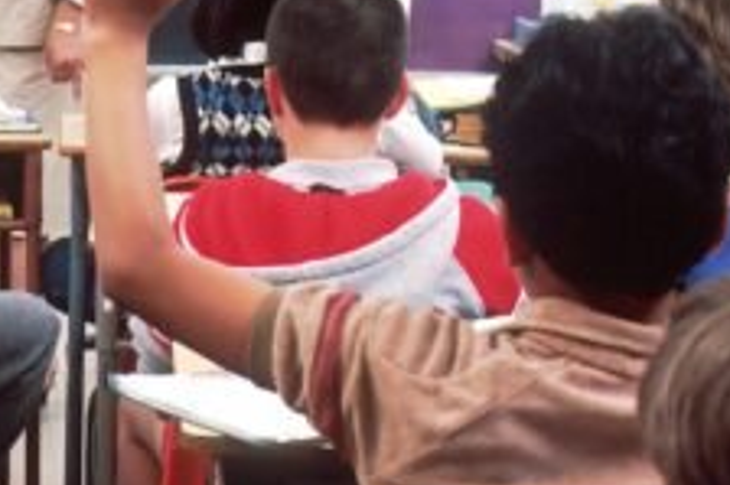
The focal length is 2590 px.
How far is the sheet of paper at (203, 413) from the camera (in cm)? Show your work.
Opposite edges: (110, 380), (317, 430)
Real size ≈ 20.6 cm
Apparent size = sqrt((317 - 110)^2 + (430 - 380)^2) = 213 px
Distance = focal length * real size / apparent size = 2590 * 20.6 / 213 = 250.5 cm
